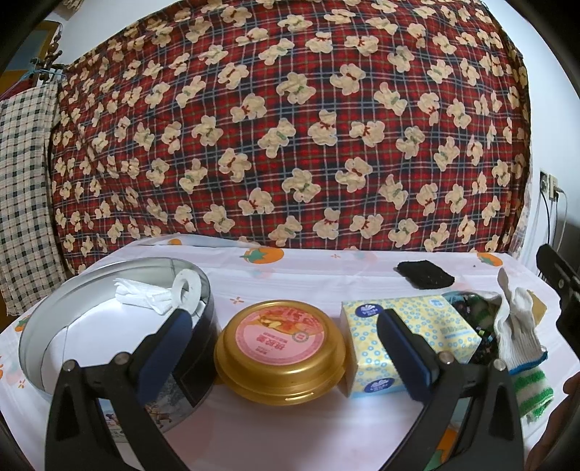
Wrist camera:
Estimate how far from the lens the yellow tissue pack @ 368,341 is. I'd say 160 millimetres.
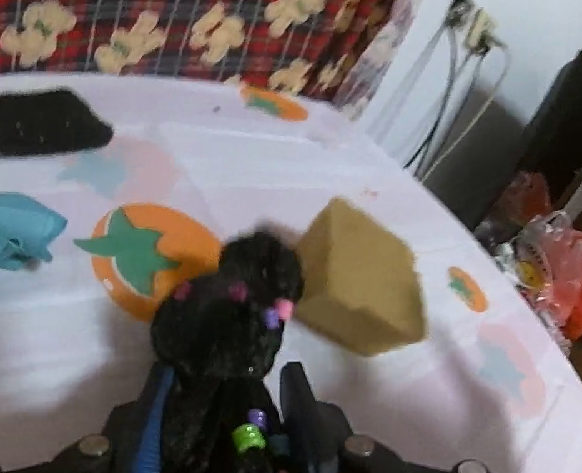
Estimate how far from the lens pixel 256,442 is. I'd say 85 millimetres.
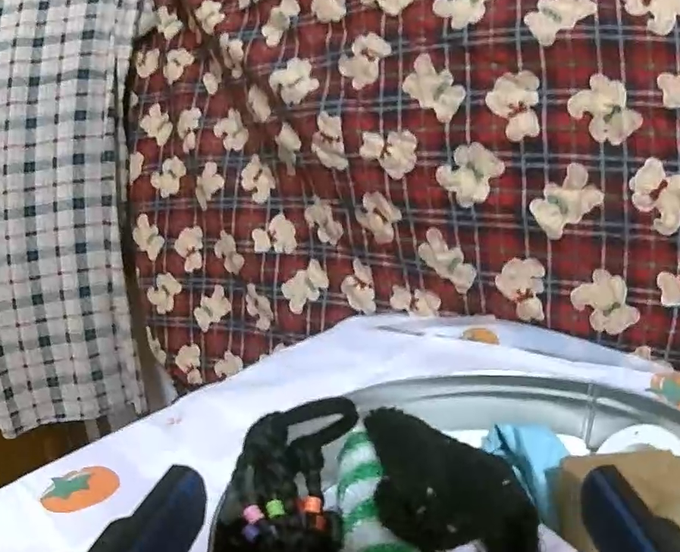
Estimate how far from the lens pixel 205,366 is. I'd say 811 millimetres.
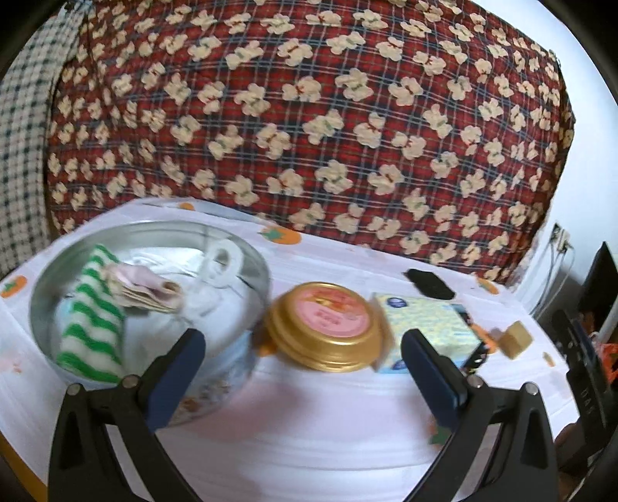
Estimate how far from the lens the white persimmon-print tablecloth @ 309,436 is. I'd say 155 millimetres.
